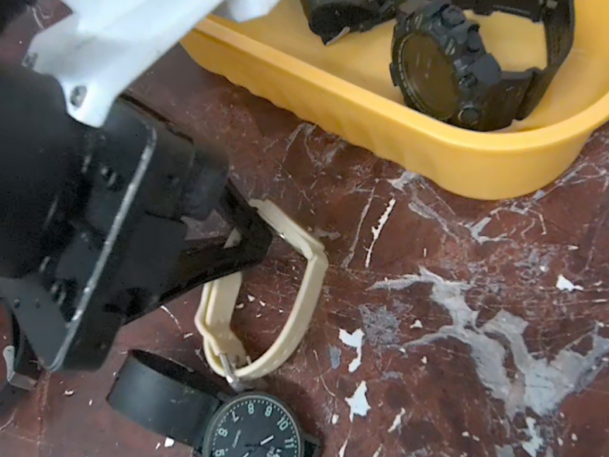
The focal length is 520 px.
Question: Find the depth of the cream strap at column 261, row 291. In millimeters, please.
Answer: Roughly 242 millimeters from the viewpoint.

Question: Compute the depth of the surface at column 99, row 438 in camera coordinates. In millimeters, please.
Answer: Maybe 238 millimeters.

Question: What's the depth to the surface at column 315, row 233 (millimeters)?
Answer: 247 millimeters or so.

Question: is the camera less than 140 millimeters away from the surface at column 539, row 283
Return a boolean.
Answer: false

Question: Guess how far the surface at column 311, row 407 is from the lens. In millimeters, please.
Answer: It's roughly 218 millimeters from the lens.

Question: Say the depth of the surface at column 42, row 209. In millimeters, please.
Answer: Depth: 141 millimeters.

